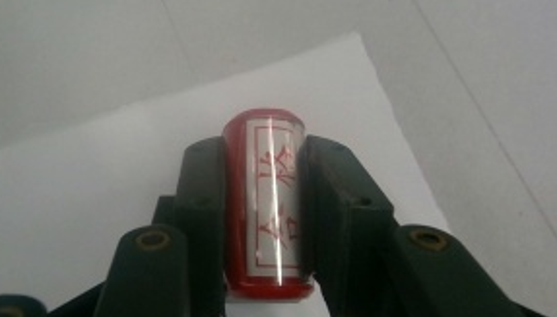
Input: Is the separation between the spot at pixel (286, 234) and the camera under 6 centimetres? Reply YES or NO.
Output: NO
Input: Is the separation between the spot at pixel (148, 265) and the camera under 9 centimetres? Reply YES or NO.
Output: YES
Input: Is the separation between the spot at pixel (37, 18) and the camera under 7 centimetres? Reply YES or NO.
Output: NO
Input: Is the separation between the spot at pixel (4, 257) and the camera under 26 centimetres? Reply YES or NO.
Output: YES
